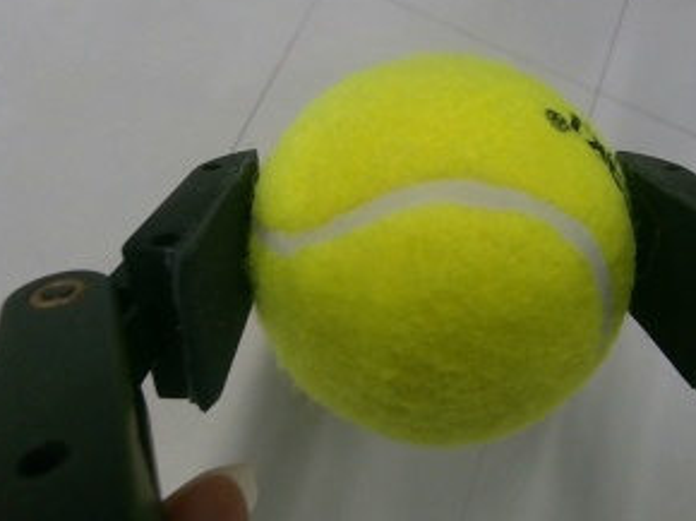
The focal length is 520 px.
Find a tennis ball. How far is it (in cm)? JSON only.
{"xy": [440, 246], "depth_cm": 7.6}
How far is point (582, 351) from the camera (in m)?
0.086
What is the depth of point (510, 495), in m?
0.130
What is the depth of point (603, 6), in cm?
17.7
